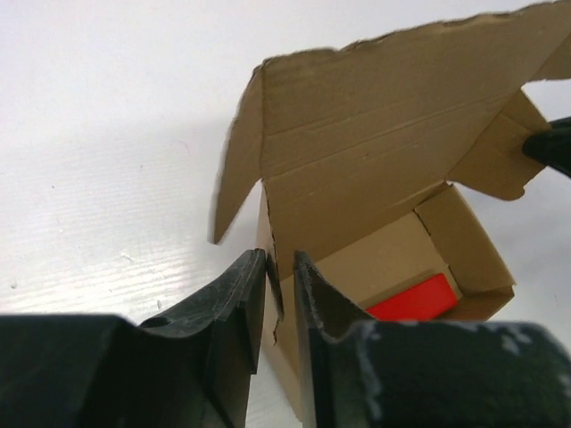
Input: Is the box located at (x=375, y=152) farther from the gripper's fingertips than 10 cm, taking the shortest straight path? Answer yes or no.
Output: no
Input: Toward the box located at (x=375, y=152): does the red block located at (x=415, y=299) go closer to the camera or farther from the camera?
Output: closer
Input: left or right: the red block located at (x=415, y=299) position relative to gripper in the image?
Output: right
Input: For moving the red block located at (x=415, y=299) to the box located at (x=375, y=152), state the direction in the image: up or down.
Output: up
